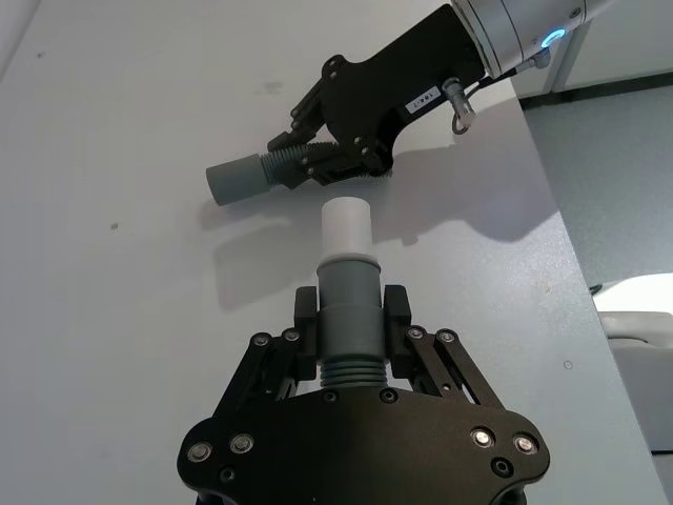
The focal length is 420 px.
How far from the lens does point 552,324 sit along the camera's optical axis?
0.234 meters

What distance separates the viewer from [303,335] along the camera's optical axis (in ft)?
0.504

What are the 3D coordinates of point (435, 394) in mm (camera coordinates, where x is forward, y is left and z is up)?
(129, -31, -44)

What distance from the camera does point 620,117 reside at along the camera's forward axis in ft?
3.698

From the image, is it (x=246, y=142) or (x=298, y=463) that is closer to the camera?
(x=298, y=463)

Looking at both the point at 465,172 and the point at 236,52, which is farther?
the point at 236,52

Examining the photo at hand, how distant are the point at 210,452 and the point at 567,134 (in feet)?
4.150

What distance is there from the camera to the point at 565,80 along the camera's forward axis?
1112 mm

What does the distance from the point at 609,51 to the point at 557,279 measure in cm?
113.3

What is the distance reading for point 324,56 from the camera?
1.176ft

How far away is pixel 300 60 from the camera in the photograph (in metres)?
0.358

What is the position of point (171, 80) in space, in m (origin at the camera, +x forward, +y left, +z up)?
(0.355, 0.142, 0.150)

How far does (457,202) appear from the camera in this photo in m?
0.278

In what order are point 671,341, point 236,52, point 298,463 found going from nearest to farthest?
point 298,463
point 236,52
point 671,341

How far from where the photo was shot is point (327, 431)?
10.6 cm

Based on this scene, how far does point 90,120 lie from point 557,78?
1.172 meters

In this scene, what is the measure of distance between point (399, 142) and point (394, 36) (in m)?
0.124

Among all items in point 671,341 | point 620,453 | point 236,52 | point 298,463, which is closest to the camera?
point 298,463

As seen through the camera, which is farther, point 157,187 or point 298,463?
point 157,187

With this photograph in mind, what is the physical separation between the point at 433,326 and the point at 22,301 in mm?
252

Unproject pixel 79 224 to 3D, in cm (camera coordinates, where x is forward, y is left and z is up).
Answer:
(28.4, 17.7, 2.0)

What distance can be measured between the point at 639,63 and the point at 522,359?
4.144ft

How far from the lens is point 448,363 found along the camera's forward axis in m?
0.142
